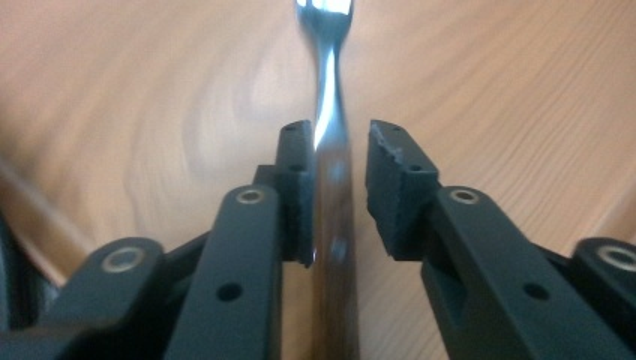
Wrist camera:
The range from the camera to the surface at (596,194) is 0.144 m.
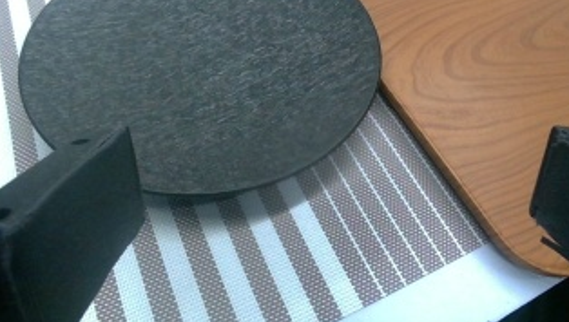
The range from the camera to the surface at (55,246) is 0.065 m.
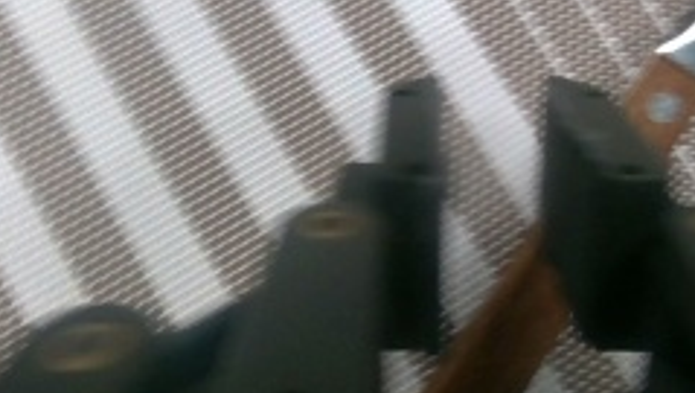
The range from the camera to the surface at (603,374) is 0.116 m.
